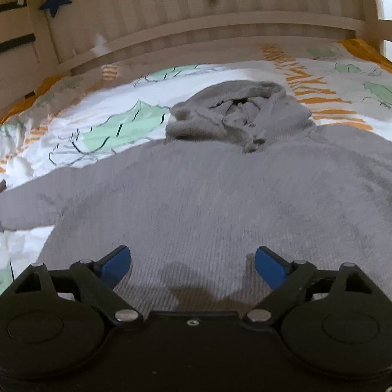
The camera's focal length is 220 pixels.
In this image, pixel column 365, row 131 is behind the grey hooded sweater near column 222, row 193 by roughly 1.3 in.
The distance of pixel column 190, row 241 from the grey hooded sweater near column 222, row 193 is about 2.3 in.
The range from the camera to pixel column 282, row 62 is 25.5 in.
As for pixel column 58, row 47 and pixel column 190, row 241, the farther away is pixel column 58, row 47.
